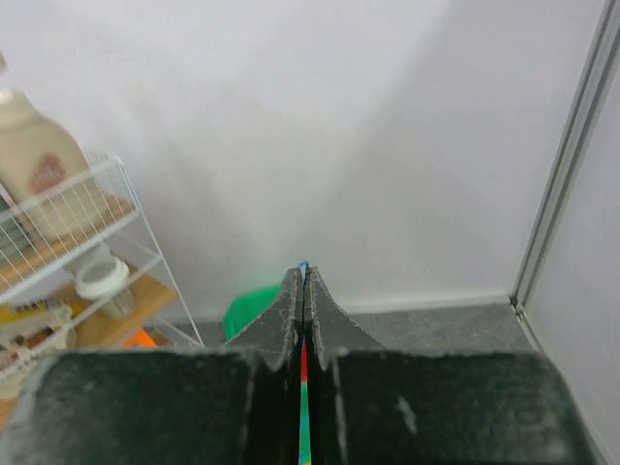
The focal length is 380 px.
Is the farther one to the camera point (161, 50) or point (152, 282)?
point (152, 282)

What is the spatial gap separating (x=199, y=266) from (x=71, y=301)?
0.919ft

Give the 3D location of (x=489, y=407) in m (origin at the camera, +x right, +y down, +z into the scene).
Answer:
(0.015, 0.014, 0.031)

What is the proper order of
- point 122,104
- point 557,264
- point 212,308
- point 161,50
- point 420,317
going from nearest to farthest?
point 161,50 < point 122,104 < point 557,264 < point 420,317 < point 212,308

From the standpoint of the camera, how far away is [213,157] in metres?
0.66

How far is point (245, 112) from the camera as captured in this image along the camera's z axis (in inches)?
23.90

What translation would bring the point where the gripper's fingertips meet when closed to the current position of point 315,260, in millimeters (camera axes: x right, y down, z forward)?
(17, 38, 646)

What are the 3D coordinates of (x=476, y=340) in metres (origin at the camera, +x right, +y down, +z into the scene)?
(0.336, 0.215, 0.753)

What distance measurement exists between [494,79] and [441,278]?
41.7 cm

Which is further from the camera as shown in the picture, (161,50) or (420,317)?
(420,317)

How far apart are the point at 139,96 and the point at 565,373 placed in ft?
2.93

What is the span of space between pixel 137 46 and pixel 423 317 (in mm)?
724

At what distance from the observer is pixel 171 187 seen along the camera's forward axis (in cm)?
69.4

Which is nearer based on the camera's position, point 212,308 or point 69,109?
point 69,109

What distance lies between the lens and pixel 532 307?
31.67 inches

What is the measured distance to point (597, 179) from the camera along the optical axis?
580 mm

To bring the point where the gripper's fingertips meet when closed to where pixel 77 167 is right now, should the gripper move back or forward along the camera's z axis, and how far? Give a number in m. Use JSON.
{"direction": "forward", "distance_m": 0.283}

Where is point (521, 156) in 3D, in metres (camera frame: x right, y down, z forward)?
(0.366, -0.132, 0.645)

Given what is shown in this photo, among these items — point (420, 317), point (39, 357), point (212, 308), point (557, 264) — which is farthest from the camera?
point (212, 308)

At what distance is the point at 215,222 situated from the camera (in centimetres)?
74.1

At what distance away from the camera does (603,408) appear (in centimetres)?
60.4

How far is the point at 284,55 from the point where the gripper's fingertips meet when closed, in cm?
49.3

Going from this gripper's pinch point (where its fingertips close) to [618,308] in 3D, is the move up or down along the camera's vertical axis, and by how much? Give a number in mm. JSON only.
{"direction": "down", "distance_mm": 94}

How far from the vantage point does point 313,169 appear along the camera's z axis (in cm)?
66.8

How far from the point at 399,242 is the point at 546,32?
0.41 meters

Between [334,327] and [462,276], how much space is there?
0.80m

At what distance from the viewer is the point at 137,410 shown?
1.22 inches
